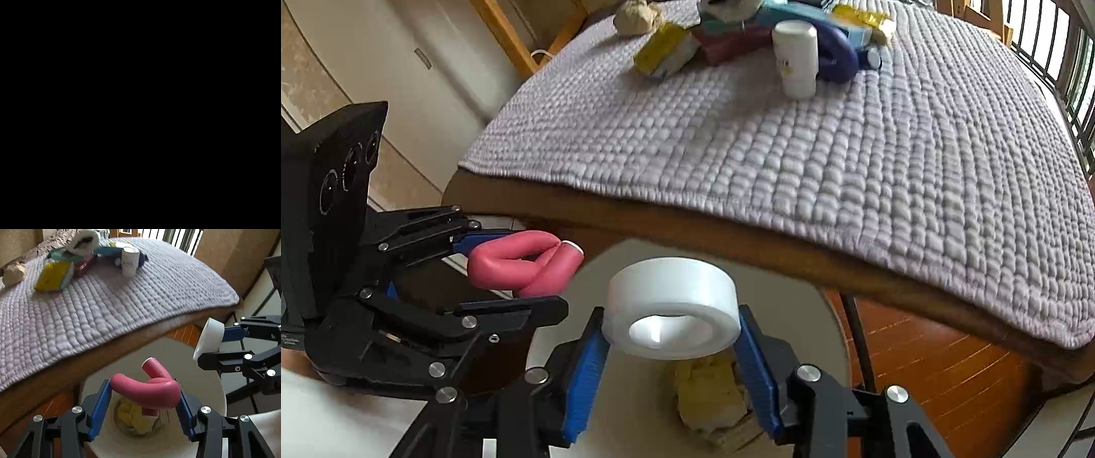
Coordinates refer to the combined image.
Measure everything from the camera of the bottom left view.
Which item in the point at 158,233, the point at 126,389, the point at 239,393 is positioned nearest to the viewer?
the point at 126,389

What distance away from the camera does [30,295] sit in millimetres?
180

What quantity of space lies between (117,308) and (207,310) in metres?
0.159

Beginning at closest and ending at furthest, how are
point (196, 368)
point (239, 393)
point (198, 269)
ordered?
point (196, 368) < point (198, 269) < point (239, 393)

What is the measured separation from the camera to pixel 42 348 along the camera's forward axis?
133 mm

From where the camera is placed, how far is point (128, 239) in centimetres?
40.0

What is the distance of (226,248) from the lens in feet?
2.402

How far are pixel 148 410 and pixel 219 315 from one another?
9.50 inches

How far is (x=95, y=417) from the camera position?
69 millimetres

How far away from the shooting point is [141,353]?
0.810 feet

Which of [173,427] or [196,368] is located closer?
[196,368]

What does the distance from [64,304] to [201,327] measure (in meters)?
1.412

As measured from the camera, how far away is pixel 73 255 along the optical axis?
0.206 m

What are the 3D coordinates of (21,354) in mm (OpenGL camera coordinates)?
(-148, -11, -122)

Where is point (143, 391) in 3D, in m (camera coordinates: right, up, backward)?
(0.001, -0.027, -0.075)

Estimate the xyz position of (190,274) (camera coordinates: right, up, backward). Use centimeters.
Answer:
(11.9, 16.6, -28.8)

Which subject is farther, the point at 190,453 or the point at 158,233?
the point at 158,233

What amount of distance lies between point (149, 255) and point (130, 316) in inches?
9.77

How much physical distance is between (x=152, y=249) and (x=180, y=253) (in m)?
0.101

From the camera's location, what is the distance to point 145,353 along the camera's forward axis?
0.821 ft

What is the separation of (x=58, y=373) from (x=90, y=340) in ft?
0.171

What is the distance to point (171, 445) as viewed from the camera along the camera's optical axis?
25.4cm
